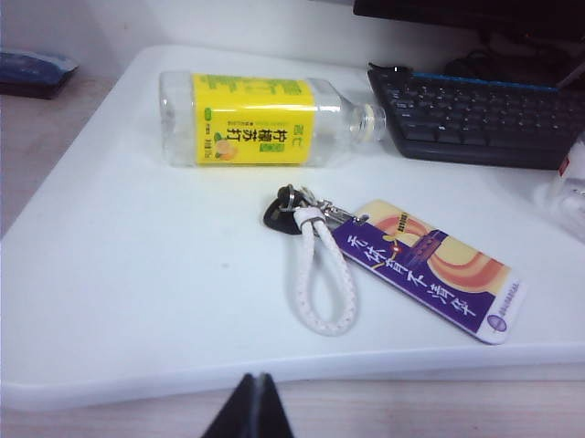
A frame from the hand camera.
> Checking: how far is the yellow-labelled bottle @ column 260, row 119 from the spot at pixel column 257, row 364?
It's about 6.7 inches.
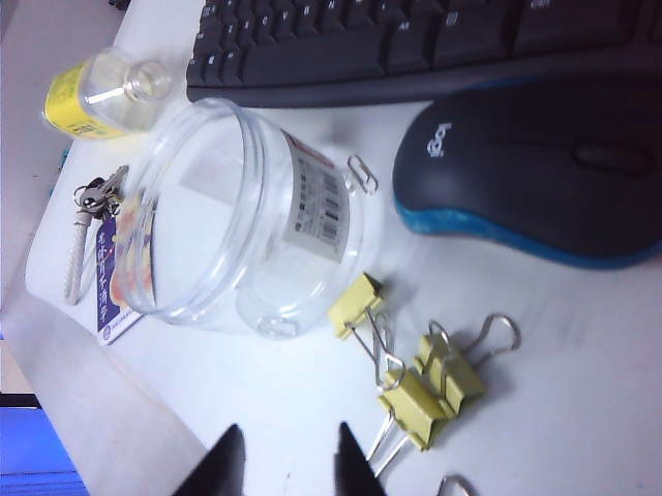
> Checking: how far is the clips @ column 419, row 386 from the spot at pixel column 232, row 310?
It's about 3.1 inches.
